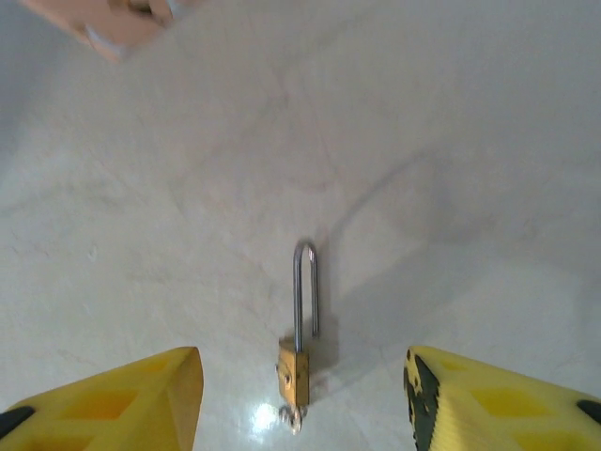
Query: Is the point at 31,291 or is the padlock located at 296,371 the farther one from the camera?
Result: point at 31,291
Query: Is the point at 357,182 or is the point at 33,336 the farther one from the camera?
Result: point at 33,336
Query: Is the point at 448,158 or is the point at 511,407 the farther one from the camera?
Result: point at 448,158
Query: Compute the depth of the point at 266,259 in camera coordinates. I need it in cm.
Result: 20.9
